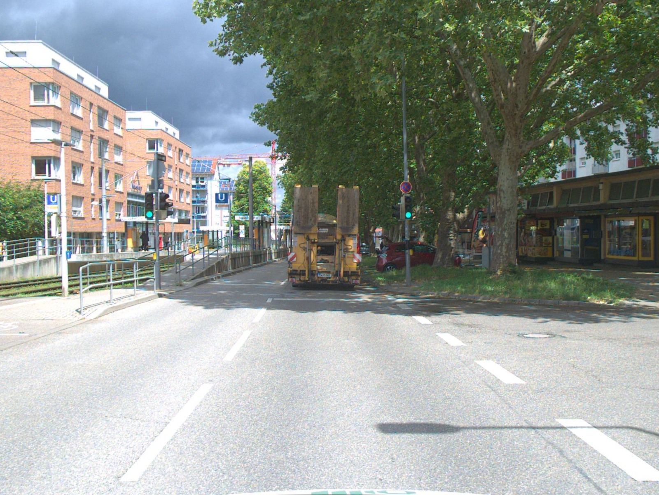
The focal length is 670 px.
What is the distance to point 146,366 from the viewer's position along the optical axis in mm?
8494

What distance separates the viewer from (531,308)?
16119 mm

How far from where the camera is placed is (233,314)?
14.6 meters

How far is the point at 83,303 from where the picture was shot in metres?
15.6

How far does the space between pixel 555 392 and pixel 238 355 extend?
4246 millimetres

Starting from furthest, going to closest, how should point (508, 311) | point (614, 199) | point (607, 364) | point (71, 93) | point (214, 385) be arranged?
point (71, 93)
point (614, 199)
point (508, 311)
point (607, 364)
point (214, 385)

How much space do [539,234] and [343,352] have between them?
93.4 ft

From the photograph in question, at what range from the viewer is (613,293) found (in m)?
17.7

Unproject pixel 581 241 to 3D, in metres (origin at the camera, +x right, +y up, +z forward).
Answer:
(13.51, 0.32, 35.59)

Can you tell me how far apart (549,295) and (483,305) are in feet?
6.42

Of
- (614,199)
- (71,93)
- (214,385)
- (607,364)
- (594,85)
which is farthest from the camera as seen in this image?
(71,93)

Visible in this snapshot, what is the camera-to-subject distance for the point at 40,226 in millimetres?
45705

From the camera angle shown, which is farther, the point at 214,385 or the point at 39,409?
the point at 214,385

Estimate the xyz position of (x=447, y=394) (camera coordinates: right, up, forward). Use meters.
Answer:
(1.20, -1.43, 6.76)

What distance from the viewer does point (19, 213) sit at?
4267cm

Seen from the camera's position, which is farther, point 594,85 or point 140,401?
point 594,85

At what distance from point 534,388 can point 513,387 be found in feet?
0.80

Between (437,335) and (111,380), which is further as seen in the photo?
(437,335)

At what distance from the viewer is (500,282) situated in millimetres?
20065

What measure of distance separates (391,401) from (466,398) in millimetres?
780

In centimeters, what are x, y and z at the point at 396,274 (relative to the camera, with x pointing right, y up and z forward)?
(283, -110, 2790)

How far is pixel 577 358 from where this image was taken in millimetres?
9008

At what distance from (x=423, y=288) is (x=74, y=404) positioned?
1599cm
